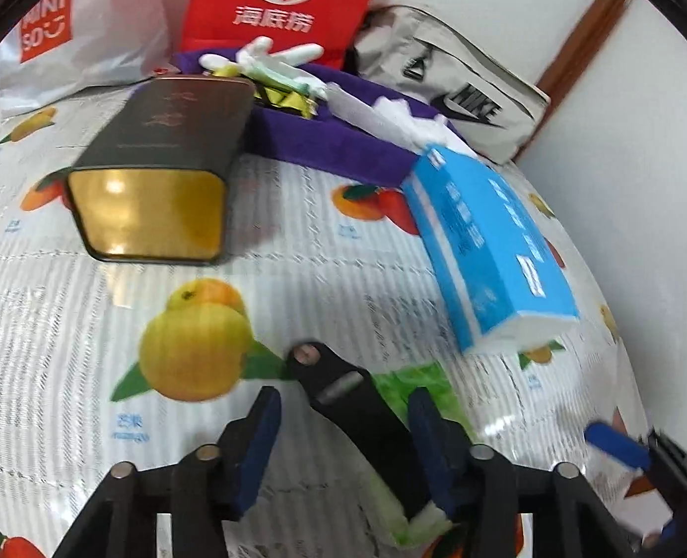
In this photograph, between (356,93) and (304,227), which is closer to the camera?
(304,227)

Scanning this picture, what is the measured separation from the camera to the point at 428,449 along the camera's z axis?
0.080 m

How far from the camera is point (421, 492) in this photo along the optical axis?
96mm

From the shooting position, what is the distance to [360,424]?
11.4 centimetres

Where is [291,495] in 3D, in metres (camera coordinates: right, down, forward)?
(-0.021, 0.086, 0.099)

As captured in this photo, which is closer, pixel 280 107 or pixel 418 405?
pixel 418 405

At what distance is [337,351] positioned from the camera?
147 millimetres

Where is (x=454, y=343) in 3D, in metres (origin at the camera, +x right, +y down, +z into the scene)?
(0.071, 0.040, 0.181)

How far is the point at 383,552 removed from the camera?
0.301 ft

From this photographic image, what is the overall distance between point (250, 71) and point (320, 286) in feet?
0.766

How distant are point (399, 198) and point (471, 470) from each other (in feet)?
0.739

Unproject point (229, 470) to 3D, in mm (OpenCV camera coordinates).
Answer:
(-30, 49, 64)

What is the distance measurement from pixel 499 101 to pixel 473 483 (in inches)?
20.30

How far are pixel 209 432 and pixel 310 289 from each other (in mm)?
91

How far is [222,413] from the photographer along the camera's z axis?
0.110 m

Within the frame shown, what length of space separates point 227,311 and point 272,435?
0.222 feet

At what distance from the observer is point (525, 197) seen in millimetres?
430

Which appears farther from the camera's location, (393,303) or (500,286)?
(393,303)

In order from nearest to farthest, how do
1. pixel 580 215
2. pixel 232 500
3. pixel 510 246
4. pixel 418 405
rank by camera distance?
1. pixel 232 500
2. pixel 418 405
3. pixel 510 246
4. pixel 580 215

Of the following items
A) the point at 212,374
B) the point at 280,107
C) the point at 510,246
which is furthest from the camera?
the point at 280,107

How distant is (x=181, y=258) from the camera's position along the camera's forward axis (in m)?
0.142

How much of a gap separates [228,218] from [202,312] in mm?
66

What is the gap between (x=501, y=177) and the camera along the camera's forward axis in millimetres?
229
